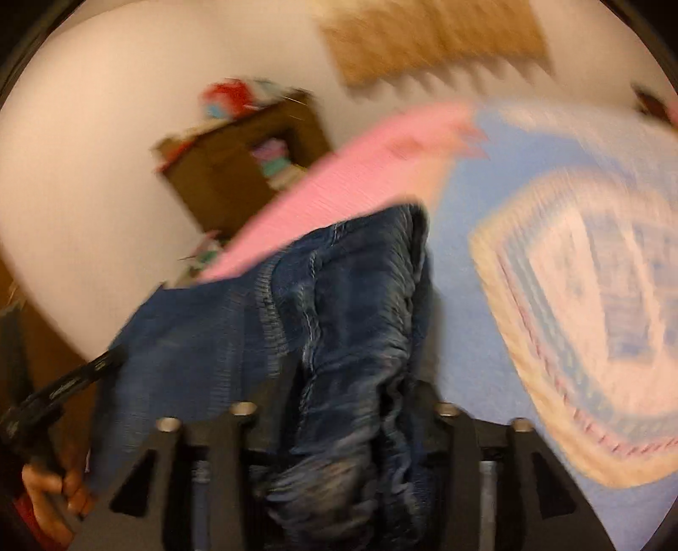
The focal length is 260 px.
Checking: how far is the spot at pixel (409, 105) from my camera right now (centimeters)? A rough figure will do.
The camera is 147 cm from the spot at pixel (409, 105).

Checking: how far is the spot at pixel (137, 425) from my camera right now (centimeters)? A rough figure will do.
The camera is 15 cm from the spot at pixel (137, 425).

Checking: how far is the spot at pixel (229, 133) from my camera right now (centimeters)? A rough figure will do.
The camera is 117 cm from the spot at pixel (229, 133).

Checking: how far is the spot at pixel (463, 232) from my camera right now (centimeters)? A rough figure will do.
The camera is 18 cm from the spot at pixel (463, 232).

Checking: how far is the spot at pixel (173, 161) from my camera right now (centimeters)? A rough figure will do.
The camera is 117 cm from the spot at pixel (173, 161).

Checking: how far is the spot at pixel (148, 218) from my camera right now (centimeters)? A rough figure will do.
The camera is 133 cm from the spot at pixel (148, 218).

